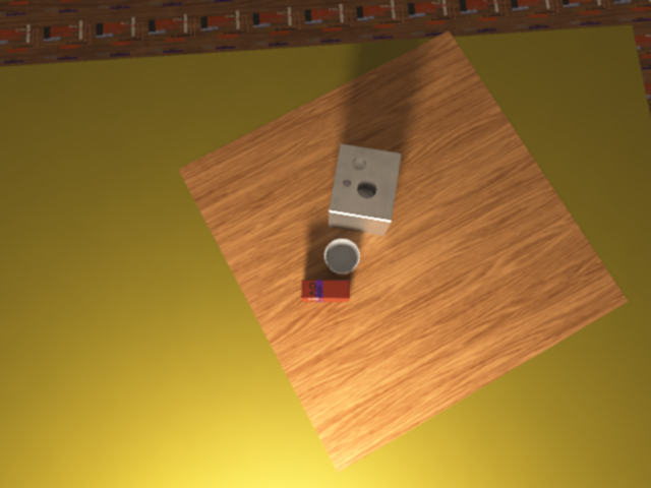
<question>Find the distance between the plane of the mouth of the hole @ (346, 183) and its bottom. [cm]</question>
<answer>around 0.8 cm</answer>
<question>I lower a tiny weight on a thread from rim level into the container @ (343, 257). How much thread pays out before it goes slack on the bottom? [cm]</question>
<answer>around 2.2 cm</answer>
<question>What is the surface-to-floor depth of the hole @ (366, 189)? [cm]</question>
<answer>around 3.2 cm</answer>
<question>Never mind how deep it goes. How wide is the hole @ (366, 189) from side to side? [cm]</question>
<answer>around 2.2 cm</answer>
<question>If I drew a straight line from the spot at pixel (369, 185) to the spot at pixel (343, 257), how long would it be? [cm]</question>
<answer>around 9.6 cm</answer>
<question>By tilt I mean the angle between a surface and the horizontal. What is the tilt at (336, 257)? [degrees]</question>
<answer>around 0°</answer>
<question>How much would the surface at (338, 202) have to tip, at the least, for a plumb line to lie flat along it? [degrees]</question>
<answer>around 90°</answer>
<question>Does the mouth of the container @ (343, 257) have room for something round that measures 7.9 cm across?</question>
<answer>no</answer>
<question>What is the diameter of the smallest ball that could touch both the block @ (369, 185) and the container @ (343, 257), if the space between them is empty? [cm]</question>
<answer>around 1.8 cm</answer>
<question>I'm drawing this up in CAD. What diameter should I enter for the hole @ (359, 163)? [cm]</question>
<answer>around 1.5 cm</answer>
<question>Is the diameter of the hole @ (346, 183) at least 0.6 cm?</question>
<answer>yes</answer>
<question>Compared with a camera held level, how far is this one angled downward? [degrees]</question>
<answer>around 79°</answer>
